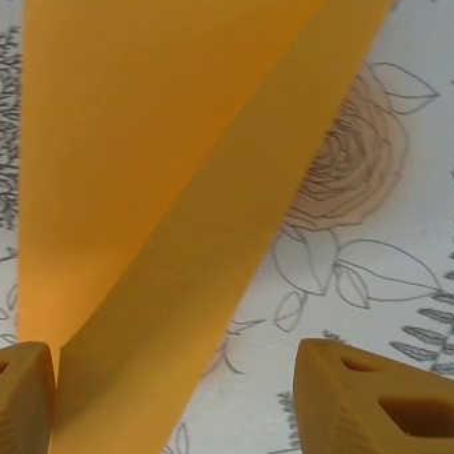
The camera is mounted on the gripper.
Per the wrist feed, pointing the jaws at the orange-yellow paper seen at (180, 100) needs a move up.
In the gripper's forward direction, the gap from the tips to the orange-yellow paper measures 0.042 m.
